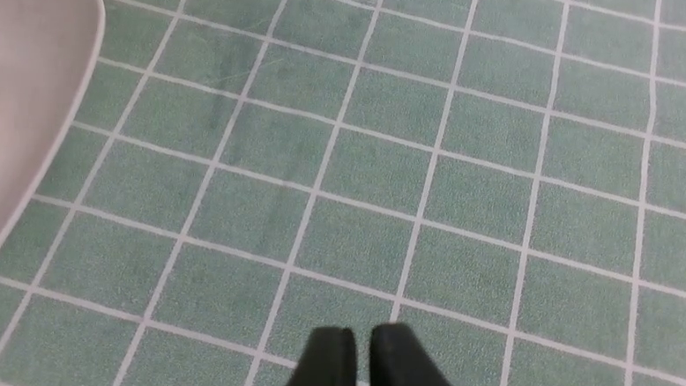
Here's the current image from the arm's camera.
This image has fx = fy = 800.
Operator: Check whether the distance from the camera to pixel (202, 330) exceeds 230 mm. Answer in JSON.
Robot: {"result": true}
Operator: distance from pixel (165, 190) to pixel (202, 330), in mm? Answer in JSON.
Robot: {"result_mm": 69}
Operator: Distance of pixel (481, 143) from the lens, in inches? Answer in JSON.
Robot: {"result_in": 15.2}
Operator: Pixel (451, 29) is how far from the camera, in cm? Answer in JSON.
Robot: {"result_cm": 42.4}
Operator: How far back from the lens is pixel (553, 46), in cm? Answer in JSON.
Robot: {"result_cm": 42.4}
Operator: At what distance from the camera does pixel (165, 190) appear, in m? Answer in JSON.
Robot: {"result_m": 0.357}
